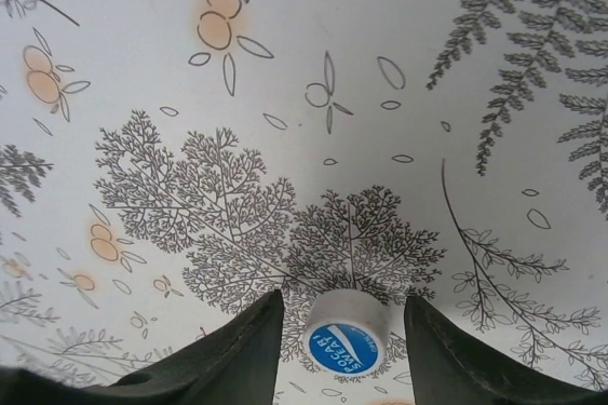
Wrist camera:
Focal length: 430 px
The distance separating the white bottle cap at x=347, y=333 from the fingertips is 0.012 m.
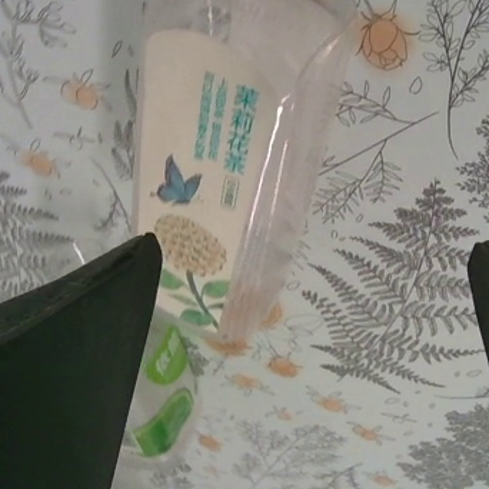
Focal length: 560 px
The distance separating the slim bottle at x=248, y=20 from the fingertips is 0.063 m.
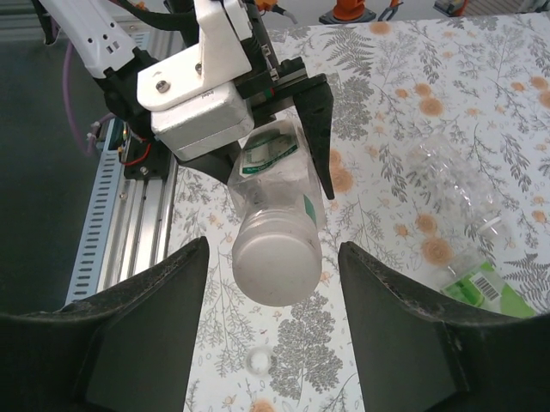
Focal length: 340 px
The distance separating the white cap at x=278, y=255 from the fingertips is 0.008 m.
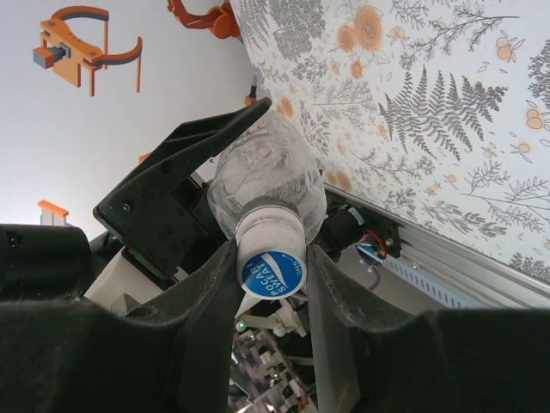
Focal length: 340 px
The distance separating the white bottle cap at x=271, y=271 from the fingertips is 0.016 m.
